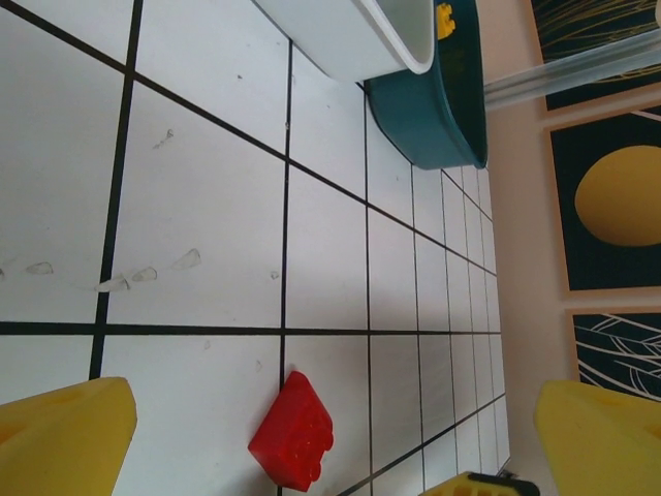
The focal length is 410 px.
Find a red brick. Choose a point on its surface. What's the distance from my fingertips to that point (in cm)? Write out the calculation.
Where the fingertips would meet: pixel (334, 399), depth ≈ 9.4 cm
Red brick: pixel (291, 432), depth ≈ 19.3 cm
Forward = object depth - fingertip depth = 19.3 - 9.4 = 9.9 cm
Right of the fingertips ≈ -1.9 cm
Down from the fingertips ≈ 5.2 cm
Distance = √(forward² + right² + down²) = √(9.9² + (-1.9)² + 5.2²) = 11.3 cm
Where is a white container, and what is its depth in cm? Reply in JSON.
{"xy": [351, 35], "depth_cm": 23.7}
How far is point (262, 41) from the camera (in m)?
0.234
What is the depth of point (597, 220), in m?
0.709
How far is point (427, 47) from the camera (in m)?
0.291
